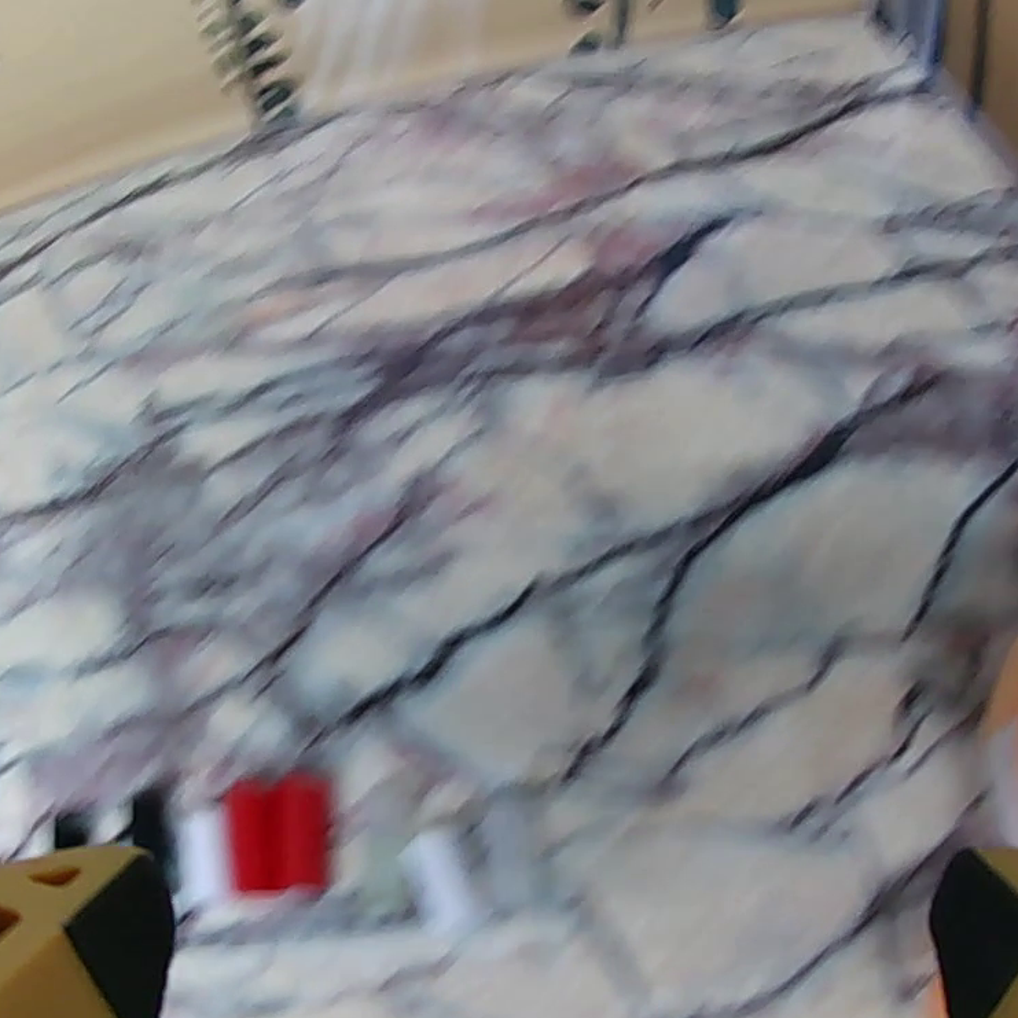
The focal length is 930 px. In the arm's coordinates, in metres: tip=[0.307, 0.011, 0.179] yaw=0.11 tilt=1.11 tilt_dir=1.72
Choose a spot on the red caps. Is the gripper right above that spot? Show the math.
Red caps: pixel (278, 834)
Where the gripper would land: (631, 927)
Offset right in the image ~ -0.107 m
Offset up in the image ~ 0.026 m
Image right, in the arm's axes = (cos(yaw), sin(yaw)) = (cos(0.11), sin(0.11)) = (0.994, 0.110)
Image up, in the arm's axes = (-sin(yaw), cos(yaw)) = (-0.110, 0.994)
Move = offset right * image right + offset up * image up = -0.107 * (0.994, 0.110) + 0.026 * (-0.110, 0.994) = (-0.109, 0.014) m
Target = tip + move = (0.307, 0.011) + (-0.109, 0.014) = (0.198, 0.025) m
Distance to move = sqrt((-0.109)**2 + 0.014**2) = 0.110 m
Lined up (within 0.02 m)? 0.110 >= 0.02, so no
